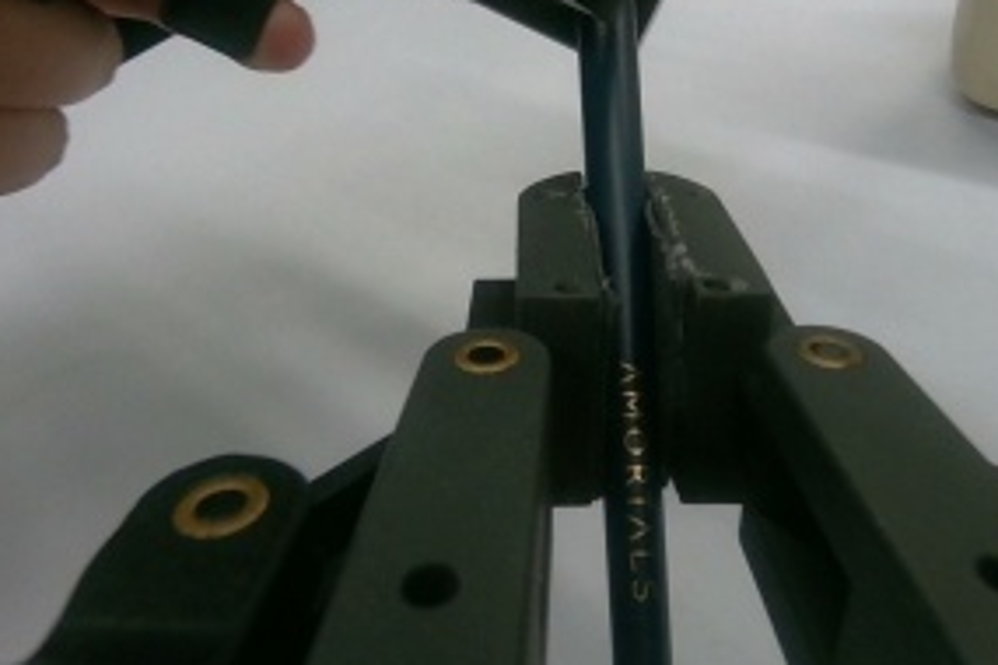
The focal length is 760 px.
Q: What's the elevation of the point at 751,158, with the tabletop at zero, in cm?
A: 0.0 cm
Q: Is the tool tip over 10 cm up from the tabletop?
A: no
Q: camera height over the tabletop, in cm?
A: 15.2 cm
